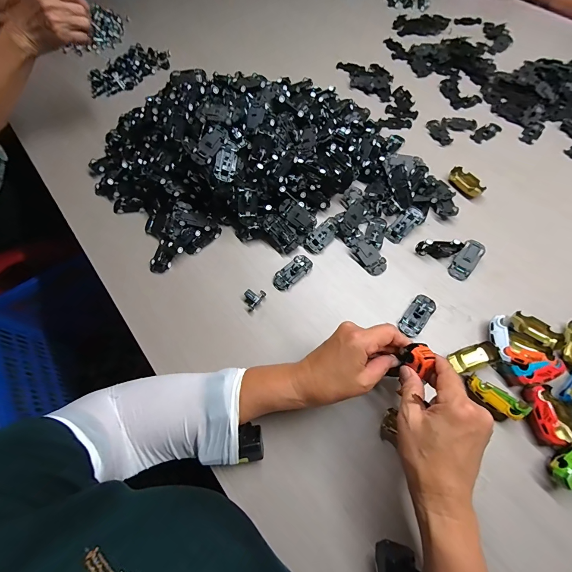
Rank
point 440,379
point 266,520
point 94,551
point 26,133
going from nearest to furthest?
1. point 94,551
2. point 440,379
3. point 266,520
4. point 26,133

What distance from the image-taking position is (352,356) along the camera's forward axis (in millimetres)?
297

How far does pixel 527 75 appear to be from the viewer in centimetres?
59.3

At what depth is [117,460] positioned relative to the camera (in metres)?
0.298

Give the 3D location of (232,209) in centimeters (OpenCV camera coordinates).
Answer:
(-8.8, -12.5, 48.5)

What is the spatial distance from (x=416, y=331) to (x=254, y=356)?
0.228 metres

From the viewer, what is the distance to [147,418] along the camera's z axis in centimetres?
32.0

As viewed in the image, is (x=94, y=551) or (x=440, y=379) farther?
(x=440, y=379)

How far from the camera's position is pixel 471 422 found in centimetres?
24.7

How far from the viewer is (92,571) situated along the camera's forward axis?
6.51 inches

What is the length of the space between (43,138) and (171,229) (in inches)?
21.66

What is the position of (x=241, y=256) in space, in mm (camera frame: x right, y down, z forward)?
(-72, -47, 475)

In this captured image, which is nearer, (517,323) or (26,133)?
(517,323)

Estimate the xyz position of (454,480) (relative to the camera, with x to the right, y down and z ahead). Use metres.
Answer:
(0.138, 0.159, 0.241)

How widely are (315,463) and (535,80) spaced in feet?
2.644

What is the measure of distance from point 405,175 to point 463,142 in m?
0.176

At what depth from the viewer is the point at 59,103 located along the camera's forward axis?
68.1 centimetres

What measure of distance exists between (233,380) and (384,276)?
26.8 centimetres

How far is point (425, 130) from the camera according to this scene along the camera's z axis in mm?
575

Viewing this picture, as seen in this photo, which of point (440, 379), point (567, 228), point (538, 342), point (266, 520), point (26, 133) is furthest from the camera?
point (26, 133)

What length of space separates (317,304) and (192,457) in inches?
9.79

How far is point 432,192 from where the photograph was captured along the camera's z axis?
487 mm

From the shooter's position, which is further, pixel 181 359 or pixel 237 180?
pixel 237 180
